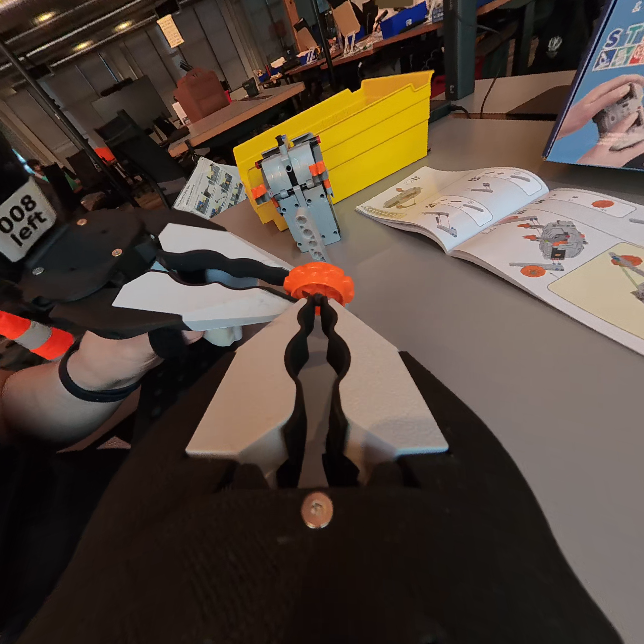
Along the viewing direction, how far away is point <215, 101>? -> Point <215, 101> sits about 217.0 cm away.
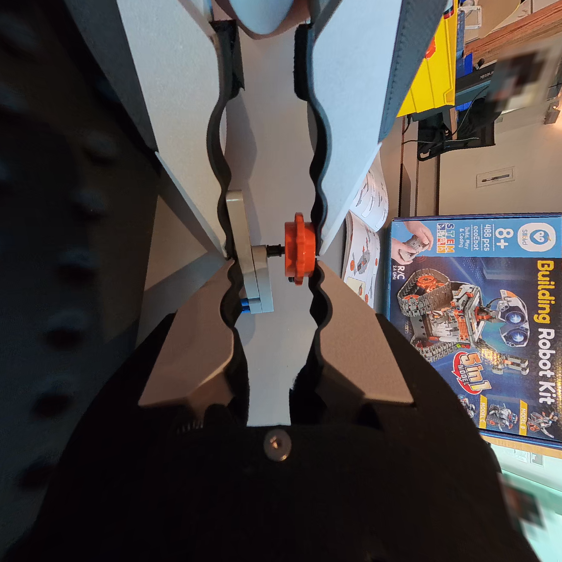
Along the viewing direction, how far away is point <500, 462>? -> Point <500, 462> sits about 330.8 cm away.
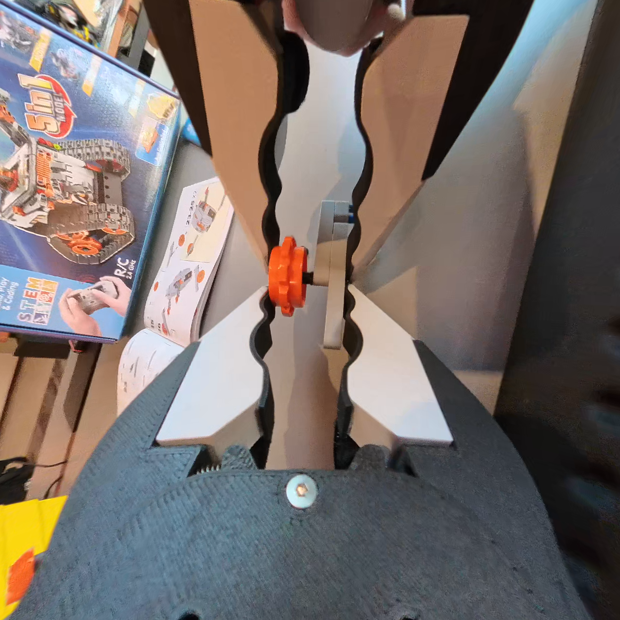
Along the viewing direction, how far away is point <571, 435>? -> Point <571, 435> sits about 7.9 cm away.
